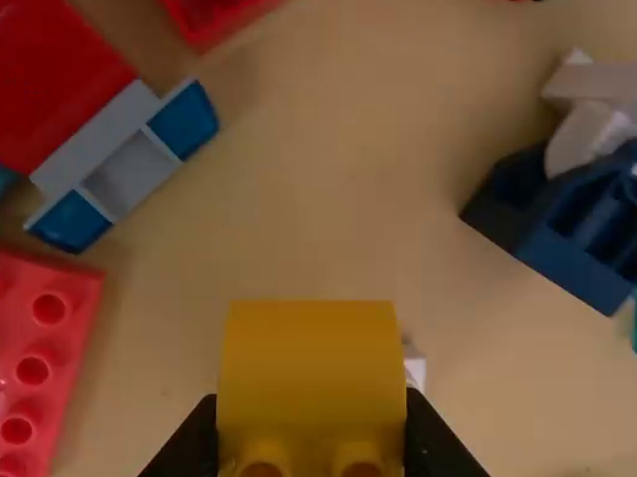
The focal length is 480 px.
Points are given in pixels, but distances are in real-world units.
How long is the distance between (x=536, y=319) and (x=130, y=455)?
0.13 m

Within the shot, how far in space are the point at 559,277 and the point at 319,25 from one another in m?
0.08

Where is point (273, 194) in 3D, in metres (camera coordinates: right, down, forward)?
(-0.012, -0.012, 0.128)

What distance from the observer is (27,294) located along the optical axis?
11.3 cm

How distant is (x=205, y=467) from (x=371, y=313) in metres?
0.04

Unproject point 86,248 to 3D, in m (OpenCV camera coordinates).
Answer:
(-0.055, 0.002, 0.112)

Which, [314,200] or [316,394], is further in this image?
[314,200]

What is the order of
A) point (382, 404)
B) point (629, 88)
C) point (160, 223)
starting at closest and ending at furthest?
point (382, 404)
point (629, 88)
point (160, 223)

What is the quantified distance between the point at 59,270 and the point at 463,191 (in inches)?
4.27

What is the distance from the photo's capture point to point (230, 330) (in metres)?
0.09

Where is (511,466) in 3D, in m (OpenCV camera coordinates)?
(0.064, 0.076, 0.159)

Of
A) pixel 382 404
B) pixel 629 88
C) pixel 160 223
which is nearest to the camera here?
pixel 382 404

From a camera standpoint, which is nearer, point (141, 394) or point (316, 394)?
point (316, 394)

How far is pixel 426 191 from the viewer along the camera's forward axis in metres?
0.13

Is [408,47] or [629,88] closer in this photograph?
[629,88]

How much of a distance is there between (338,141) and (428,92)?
28mm

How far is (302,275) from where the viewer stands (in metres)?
0.13

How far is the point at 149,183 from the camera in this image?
0.366 feet

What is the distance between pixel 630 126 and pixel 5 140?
0.438ft

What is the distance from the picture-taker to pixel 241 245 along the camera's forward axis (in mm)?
129

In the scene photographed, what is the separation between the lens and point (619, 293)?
0.371ft

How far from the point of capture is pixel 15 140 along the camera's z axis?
98mm

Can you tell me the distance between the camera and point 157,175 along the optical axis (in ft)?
0.37
